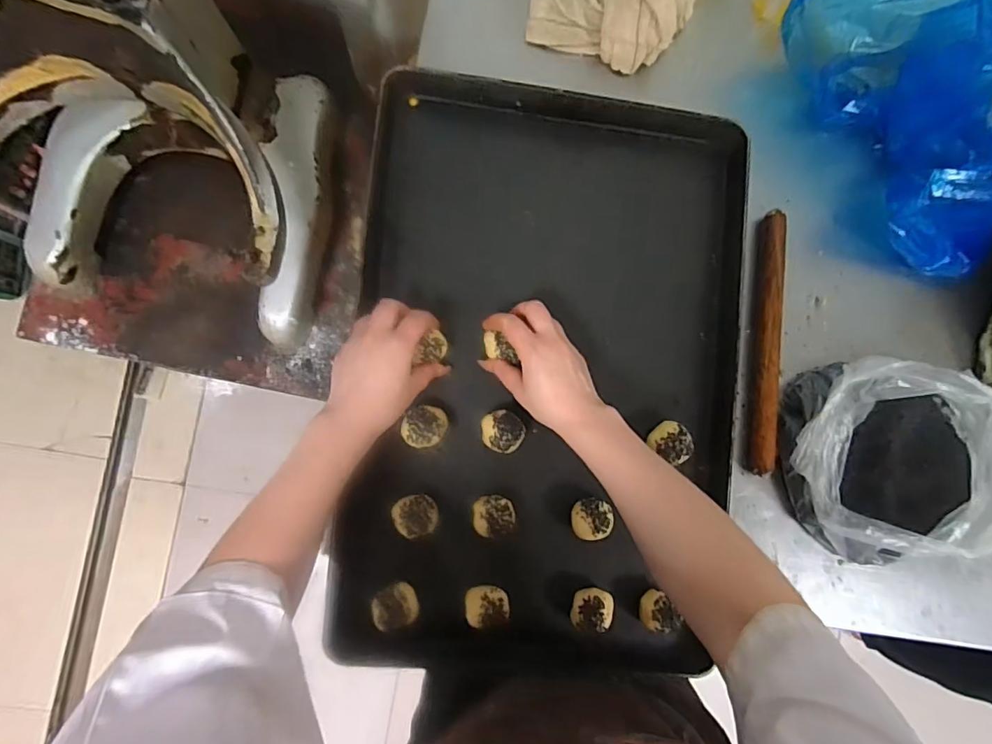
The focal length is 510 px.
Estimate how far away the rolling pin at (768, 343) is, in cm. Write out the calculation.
Edge pixels: (773, 210), (758, 475)
Actual size ≈ 29.8 cm
Size in the image = √((773 − 758)² + (475 − 210)²) = 265 px
Distance = focal length × actual size ÷ size in the image = 510 × 29.8 ÷ 265 = 57.4 cm
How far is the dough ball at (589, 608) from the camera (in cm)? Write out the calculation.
Edge pixels: (592, 587), (592, 633)
Actual size ≈ 4.8 cm
Size in the image = 633 − 587 = 46 px
Distance = focal length × actual size ÷ size in the image = 510 × 4.8 ÷ 46 = 53.2 cm
